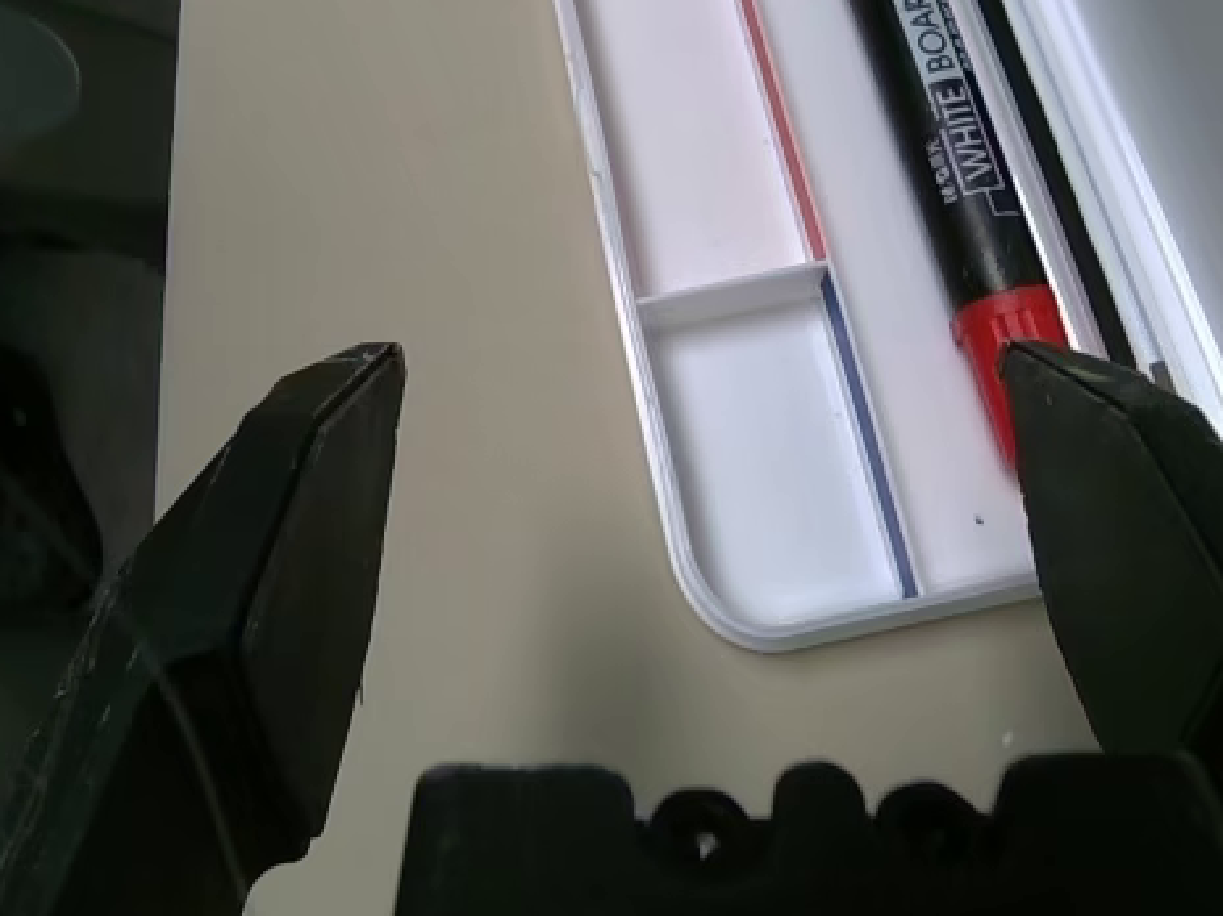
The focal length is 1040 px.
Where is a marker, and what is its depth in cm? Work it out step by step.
Location: (1000, 296)
Edge pixels: (913, 184), (1000, 153)
Apparent size = √((1000 - 913)² + (184 - 153)²) = 92 px
True size ≈ 1.6 cm
Distance from the camera = focal length · true size / apparent size = 1040 · 1.6 / 92 = 18.1 cm
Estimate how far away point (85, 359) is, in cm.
101.2
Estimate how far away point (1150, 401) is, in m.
0.099
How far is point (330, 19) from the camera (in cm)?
23.7
